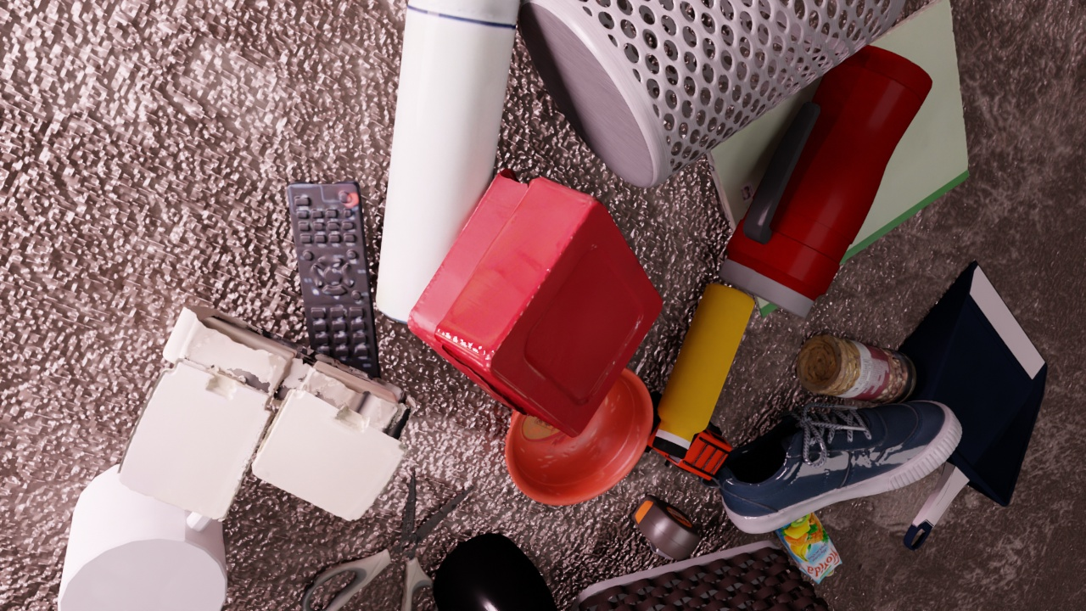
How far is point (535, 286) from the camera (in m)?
0.473
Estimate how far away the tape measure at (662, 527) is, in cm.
72.2
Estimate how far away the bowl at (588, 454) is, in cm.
63.5
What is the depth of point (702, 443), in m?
0.664
